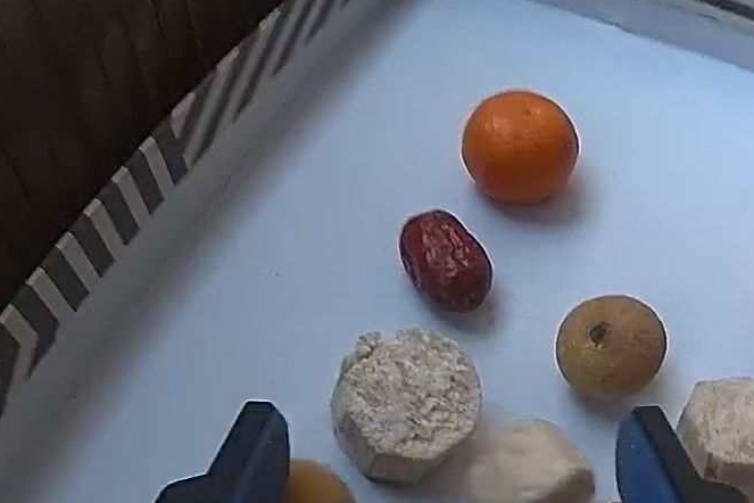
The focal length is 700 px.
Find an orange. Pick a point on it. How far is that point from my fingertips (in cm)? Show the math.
Where the fingertips would meet: at (446, 436), depth ≈ 13.1 cm
Orange: at (518, 134), depth ≈ 18.1 cm
Forward = object depth - fingertip depth = 18.1 - 13.1 = 5.0 cm
Right of the fingertips ≈ 1.9 cm
Down from the fingertips ≈ -6.6 cm
Straight-line distance = sqrt(forward^2 + right^2 + down^2) = sqrt(5.0^2 + 1.9^2 + (-6.6)^2) = 8.5 cm
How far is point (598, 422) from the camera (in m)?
0.160
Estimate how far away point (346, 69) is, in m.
0.230
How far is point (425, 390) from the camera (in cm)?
14.3
